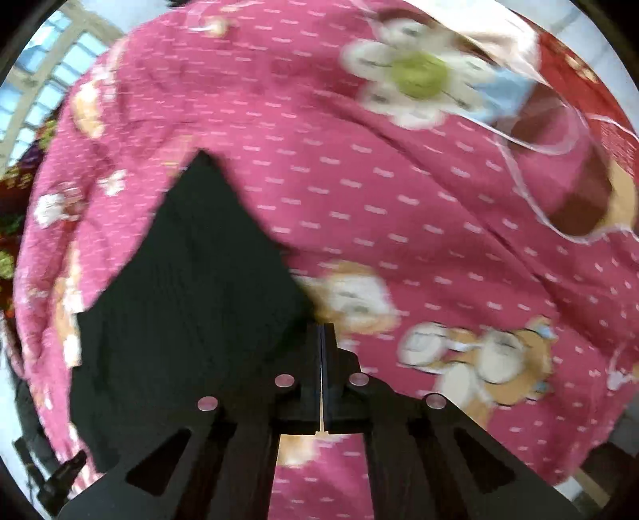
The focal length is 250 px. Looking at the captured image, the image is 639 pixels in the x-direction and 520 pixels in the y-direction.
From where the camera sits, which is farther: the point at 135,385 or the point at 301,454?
the point at 135,385

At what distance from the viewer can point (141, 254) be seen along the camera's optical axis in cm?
19.4

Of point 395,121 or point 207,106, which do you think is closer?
point 395,121

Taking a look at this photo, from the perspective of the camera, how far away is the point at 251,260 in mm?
158

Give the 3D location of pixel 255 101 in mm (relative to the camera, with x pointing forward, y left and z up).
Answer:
(181, 58, 152)

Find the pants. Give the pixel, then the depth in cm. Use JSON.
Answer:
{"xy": [191, 304], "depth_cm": 16.5}

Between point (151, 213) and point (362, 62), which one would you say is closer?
point (362, 62)

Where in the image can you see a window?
[48, 79]

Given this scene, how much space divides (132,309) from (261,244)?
0.522ft

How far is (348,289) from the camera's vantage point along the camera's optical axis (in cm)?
15.1

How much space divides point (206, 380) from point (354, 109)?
215 mm

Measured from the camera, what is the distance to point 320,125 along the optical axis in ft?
0.495

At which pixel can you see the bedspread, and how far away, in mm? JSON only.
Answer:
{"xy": [399, 200], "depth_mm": 123}

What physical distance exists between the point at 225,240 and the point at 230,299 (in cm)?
4.1

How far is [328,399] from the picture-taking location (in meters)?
0.071

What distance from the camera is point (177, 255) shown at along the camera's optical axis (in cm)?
17.6

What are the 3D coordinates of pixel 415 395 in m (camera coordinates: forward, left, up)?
(0.113, -0.053, -0.069)

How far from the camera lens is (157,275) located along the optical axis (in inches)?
7.12

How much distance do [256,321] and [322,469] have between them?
110 mm

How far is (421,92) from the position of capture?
123 millimetres
